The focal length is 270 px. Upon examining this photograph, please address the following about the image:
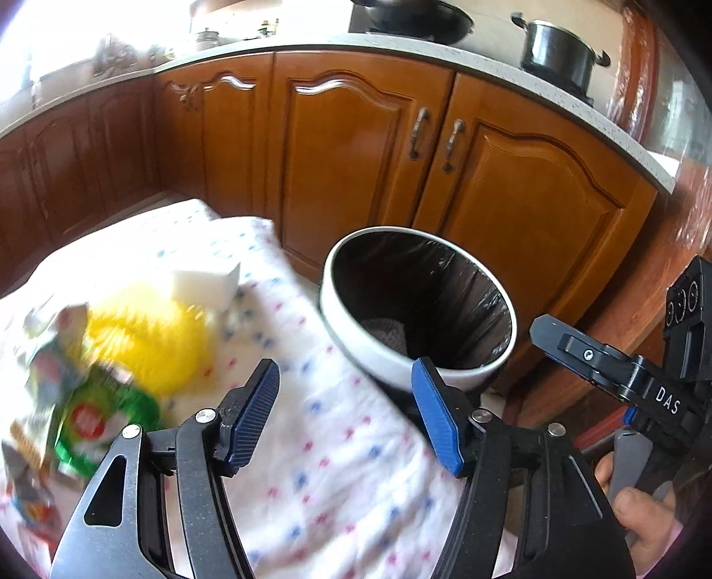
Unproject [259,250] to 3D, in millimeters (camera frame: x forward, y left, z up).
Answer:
(284, 90, 46)

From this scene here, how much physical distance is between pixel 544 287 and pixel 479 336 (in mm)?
312

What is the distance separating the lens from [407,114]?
1.423ft

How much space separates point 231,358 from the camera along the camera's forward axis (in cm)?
19.2

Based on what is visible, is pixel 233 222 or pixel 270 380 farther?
pixel 233 222

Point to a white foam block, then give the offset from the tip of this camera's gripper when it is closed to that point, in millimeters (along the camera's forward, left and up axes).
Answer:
[205, 285], offset (39, 93, 40)

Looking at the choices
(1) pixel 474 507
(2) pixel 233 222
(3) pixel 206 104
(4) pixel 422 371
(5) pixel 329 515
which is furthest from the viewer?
(3) pixel 206 104

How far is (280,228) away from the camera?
82.0cm

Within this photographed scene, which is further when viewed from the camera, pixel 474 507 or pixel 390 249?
pixel 390 249

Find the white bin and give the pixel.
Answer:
[356,338]

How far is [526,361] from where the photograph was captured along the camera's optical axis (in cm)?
56.5

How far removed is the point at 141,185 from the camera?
3.502 feet

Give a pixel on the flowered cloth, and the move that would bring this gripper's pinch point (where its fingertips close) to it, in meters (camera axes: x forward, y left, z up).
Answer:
(337, 472), offset (0.015, 0.003, -0.077)

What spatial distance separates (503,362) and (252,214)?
861 mm

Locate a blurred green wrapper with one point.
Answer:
(103, 422)

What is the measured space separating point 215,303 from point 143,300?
0.177 ft

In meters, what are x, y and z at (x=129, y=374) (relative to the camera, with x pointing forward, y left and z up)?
(0.125, 0.131, -0.050)

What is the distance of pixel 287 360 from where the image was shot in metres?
0.197

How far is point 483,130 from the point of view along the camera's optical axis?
0.378 metres

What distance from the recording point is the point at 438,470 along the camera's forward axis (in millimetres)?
150

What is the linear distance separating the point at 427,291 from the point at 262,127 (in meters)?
0.630

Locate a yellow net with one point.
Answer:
[147, 343]
